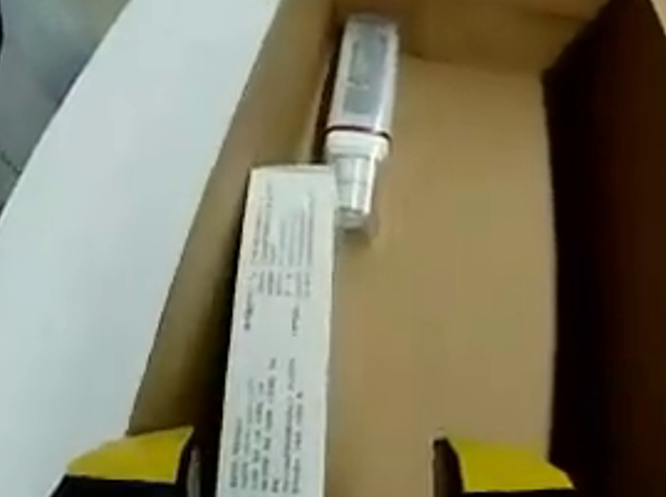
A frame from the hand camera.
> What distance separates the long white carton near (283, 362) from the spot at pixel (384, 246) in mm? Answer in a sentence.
I'd say 108 mm.
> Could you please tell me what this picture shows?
It shows the inside of an open cardboard box holding a long white carton with printed text and a white tube-like container with a clear cap.
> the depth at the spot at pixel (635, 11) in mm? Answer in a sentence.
I'd estimate 193 mm.
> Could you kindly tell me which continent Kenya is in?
Kenya is in Africa.
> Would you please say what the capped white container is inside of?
It is inside an open cardboard box.
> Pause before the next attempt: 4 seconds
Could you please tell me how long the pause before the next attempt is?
4 seconds
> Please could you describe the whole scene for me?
The camera looks down into an open cardboard box with a plain brown interior. A narrow printed white carton and a white container with a clear cap lie along its left side, while the rest of the floor is empty. Two yellow and black gripper tips are visible at the bottom edge of the view.
